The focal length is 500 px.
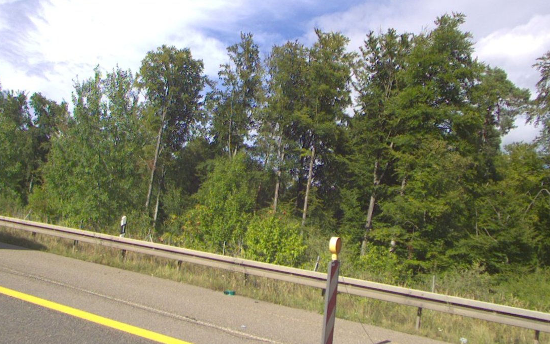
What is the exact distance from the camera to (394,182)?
56.8 meters

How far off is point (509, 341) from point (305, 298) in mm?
3881

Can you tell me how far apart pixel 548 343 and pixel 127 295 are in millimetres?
8272

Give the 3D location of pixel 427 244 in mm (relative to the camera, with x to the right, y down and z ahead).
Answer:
(10841, 4999, 36059)

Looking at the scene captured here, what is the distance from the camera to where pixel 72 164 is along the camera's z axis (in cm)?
2983

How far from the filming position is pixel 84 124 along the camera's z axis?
29.0 m

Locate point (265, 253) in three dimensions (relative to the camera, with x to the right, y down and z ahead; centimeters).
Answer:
(-42, 326, 2061)

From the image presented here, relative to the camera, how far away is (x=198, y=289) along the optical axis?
10492mm

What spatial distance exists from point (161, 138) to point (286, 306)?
64.4 metres

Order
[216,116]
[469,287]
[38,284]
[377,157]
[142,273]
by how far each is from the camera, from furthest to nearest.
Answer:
[216,116], [377,157], [469,287], [142,273], [38,284]

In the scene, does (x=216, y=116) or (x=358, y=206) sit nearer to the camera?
(x=358, y=206)

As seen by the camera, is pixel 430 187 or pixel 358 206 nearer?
pixel 430 187

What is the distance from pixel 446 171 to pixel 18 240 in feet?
101

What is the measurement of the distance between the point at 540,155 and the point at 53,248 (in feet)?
156

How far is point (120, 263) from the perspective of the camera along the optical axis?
12.7 metres

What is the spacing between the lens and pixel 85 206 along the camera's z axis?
2784cm

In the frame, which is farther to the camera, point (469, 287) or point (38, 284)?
point (469, 287)

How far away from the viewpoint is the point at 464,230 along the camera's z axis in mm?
39641

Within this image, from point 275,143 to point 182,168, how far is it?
2045cm

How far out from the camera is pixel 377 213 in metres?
58.5

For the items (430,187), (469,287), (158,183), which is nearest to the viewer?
(469,287)

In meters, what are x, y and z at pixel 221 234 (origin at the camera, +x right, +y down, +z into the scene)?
(-2.42, 2.71, 22.14)

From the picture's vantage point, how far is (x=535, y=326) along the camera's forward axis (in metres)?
8.43
